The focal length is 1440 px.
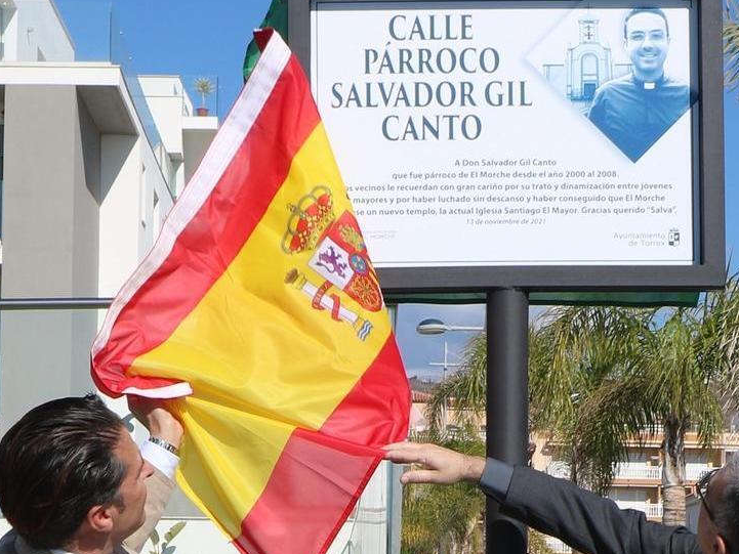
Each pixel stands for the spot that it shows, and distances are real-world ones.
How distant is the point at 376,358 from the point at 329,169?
524 mm

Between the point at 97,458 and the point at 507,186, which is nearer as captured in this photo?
the point at 97,458

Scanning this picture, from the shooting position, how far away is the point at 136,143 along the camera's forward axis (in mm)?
39731

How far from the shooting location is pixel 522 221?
157 inches

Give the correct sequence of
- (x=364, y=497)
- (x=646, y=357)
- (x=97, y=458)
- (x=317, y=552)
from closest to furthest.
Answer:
(x=97, y=458)
(x=317, y=552)
(x=364, y=497)
(x=646, y=357)

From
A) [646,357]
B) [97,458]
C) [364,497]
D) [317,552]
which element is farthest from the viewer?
[646,357]

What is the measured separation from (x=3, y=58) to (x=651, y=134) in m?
33.6

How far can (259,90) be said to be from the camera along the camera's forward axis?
3777 mm

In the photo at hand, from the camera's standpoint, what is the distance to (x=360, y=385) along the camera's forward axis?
12.6ft

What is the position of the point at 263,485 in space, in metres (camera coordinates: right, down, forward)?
(-0.28, 0.55, 3.76)

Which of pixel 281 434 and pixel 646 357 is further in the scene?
pixel 646 357

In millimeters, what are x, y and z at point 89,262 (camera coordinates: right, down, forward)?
(-7593, -392, 38718)

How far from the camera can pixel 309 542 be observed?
3.77 m

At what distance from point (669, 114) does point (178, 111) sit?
170 ft

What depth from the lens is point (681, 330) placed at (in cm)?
2021

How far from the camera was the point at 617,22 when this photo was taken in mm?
4046

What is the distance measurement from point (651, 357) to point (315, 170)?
56.3 feet

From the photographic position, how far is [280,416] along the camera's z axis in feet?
12.4

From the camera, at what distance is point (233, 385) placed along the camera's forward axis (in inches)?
147

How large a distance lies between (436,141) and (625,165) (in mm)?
528

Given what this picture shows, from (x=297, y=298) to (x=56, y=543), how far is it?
3.91ft

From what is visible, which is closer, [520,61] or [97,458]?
[97,458]

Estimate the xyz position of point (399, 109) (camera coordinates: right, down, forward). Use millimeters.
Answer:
(82, -465, 4003)
